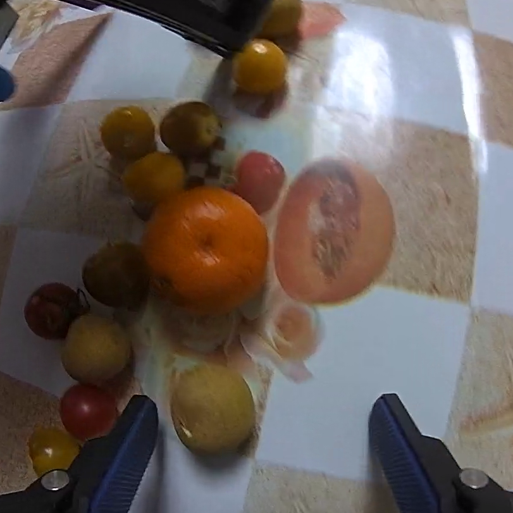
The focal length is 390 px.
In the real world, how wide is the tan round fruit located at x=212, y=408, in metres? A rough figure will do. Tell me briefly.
For the tan round fruit located at x=212, y=408, the width is 0.03 m.
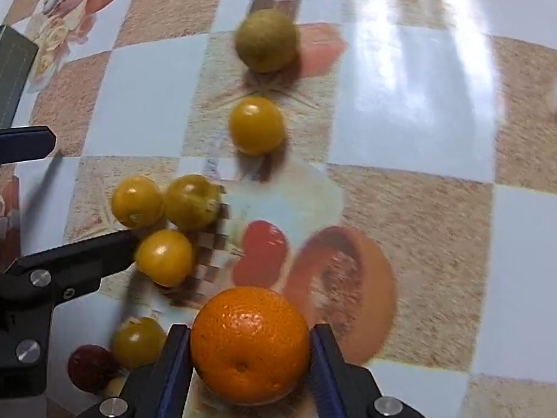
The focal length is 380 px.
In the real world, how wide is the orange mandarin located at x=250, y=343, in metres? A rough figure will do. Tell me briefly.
For the orange mandarin located at x=250, y=343, the width is 0.04 m.
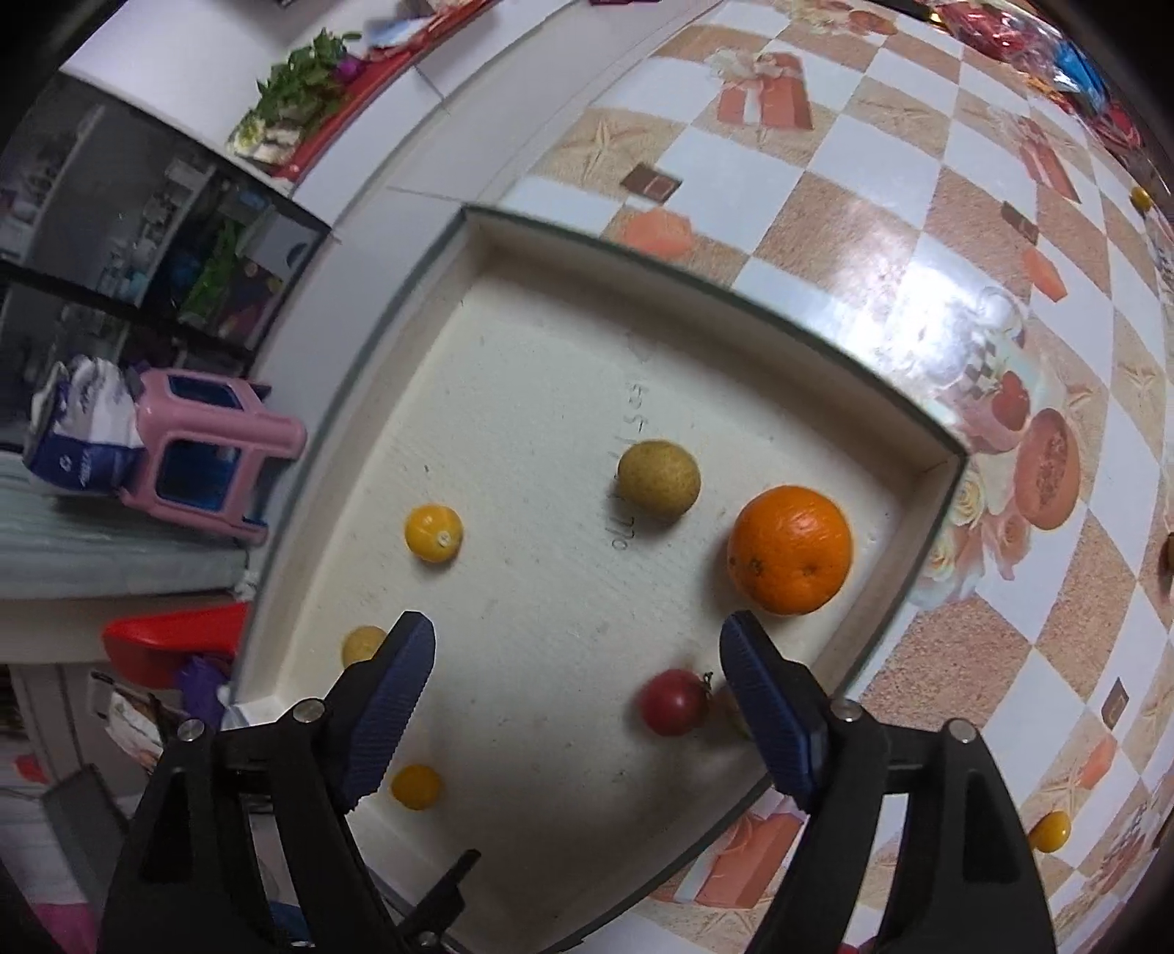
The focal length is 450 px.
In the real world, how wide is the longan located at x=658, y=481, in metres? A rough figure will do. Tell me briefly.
For the longan located at x=658, y=481, the width is 0.03 m.
